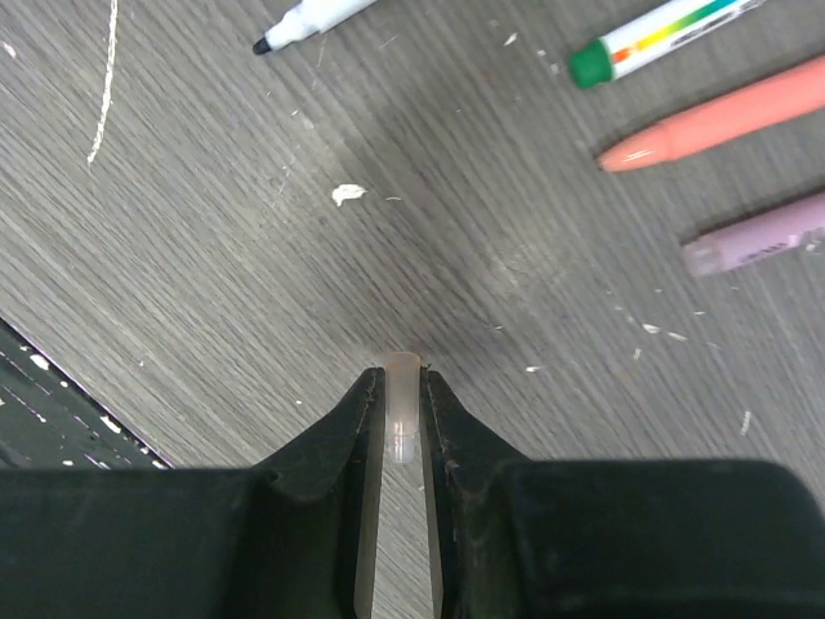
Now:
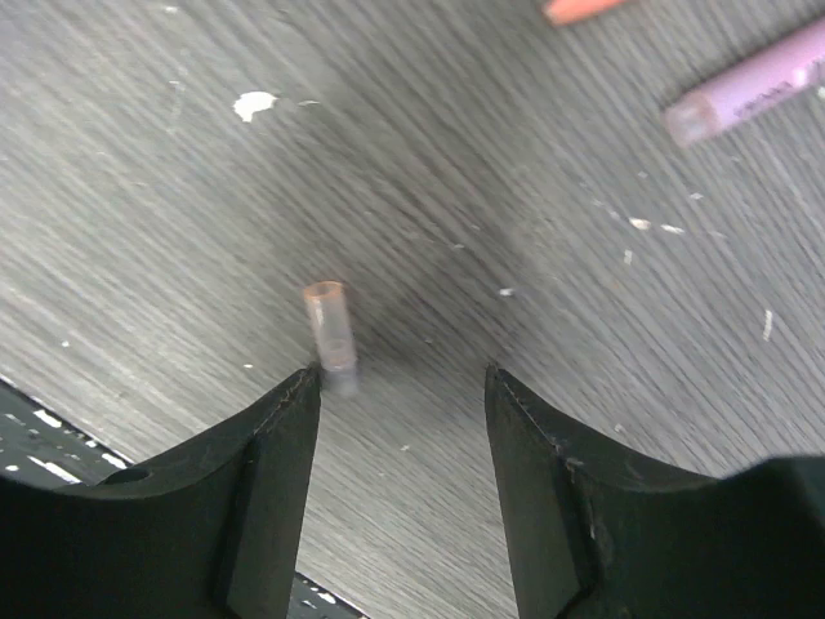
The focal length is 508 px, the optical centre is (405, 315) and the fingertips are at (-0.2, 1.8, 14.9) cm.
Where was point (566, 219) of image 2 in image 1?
[590, 317]
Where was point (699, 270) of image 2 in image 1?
[694, 371]
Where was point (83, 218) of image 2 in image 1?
[181, 263]
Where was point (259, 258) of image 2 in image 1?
[327, 315]
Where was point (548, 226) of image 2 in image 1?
[574, 321]
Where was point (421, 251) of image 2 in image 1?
[466, 327]
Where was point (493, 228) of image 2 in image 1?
[528, 317]
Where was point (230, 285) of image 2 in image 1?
[296, 333]
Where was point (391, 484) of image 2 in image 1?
[404, 517]
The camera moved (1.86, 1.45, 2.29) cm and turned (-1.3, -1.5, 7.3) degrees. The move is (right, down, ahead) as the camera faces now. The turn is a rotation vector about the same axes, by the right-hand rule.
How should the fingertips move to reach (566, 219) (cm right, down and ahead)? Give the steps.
Same point in image 1: (590, 317)
Lens distortion: small
Corrected for the turn = (590, 317) rotated by (1.3, 1.5, -7.3) degrees = (603, 281)
Parallax in y = 281 − 219 = 62 px
Pixels from centre = 281 − 315 = -34 px
Depth = (focal length × move down − pixels from centre × move ahead) / parallax = (508 × 1.45 − (-34) × 2.29) / 62 = (736.6 − (-77.86)) / 62 = 814.46 / 62 = 13.1 cm
Right of the camera = (x − centre x) × depth / focal length = (566 − 405) × 13.1 / 508 = 4.2 cm
Down from the camera = (y − centre y) × depth / focal length = (219 − 315) × 13.1 / 508 = -2.5 cm
From the fingertips = (right, down, depth) − fingertips = (4.2, -2.5, 13.1) − (-0.2, 1.8, 14.9) = (4.4, -4.3, -1.8) cm
If I closed now, would that point be between the fingertips? no
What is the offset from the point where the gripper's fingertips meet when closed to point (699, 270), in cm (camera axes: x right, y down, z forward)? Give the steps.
Same point in image 1: (694, 371)
Lens distortion: small
Corrected for the turn = (694, 371) rotated by (1.3, 1.5, -7.3) degrees = (716, 322)
Parallax in y = 322 − 270 = 52 px
Pixels from centre = 322 − 315 = 7 px
Depth = (focal length × move down − pixels from centre × move ahead) / parallax = (508 × 1.45 − 7 × 2.29) / 52 = (736.6 − 16.03) / 52 = 720.57 / 52 = 13.9 cm
Right of the camera = (x − centre x) × depth / focal length = (699 − 405) × 13.9 / 508 = 8.0 cm
Down from the camera = (y − centre y) × depth / focal length = (270 − 315) × 13.9 / 508 = -1.2 cm
From the fingertips = (right, down, depth) − fingertips = (8.0, -1.2, 13.9) − (-0.2, 1.8, 14.9) = (8.2, -3.0, -1.0) cm
If I closed now, would that point be between the fingertips? no
